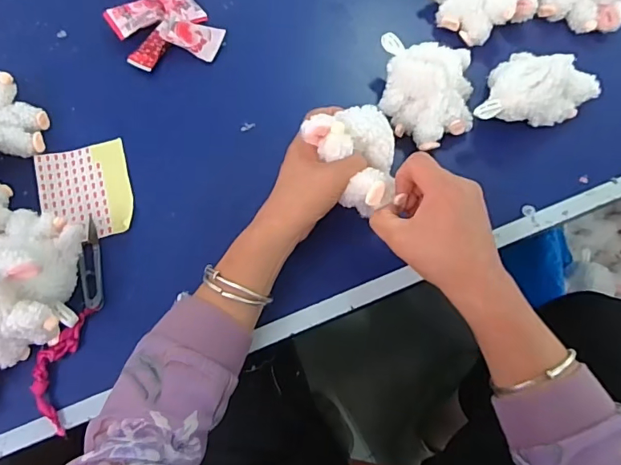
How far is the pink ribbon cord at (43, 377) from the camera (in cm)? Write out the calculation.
Opposite edges: (86, 309), (56, 435)
True size ≈ 12.4 cm
Apparent size = √((86 − 56)² + (435 − 309)²) = 130 px
Focal length ≈ 470 px
Distance from the camera = focal length × true size / apparent size = 470 × 12.4 / 130 = 44.8 cm
